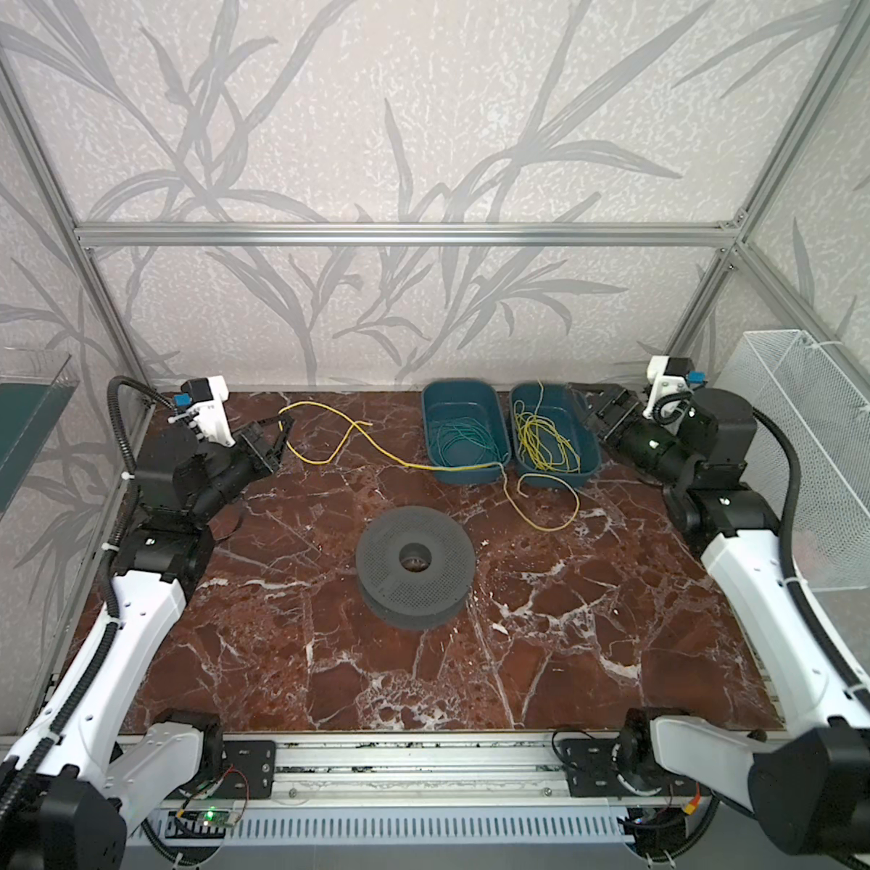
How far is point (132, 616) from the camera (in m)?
0.49
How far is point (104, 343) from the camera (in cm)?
111.2
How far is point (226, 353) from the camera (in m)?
1.21
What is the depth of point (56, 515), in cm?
95.0
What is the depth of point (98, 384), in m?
1.09
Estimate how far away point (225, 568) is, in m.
0.96
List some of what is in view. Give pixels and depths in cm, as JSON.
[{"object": "dark grey foam spool", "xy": [425, 578], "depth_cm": 87.3}, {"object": "aluminium frame", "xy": [130, 349], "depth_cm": 115.7}]
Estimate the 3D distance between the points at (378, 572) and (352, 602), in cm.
8.4
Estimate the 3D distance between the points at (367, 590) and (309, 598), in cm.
12.4
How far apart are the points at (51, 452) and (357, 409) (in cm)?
60.0
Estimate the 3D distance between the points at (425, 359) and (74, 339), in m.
0.72
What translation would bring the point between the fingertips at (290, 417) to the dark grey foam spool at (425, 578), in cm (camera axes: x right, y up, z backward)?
19.7, -25.8, -14.4
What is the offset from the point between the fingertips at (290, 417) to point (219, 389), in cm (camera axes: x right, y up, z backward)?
-7.7, 3.2, 6.7
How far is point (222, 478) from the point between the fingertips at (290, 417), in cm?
14.4
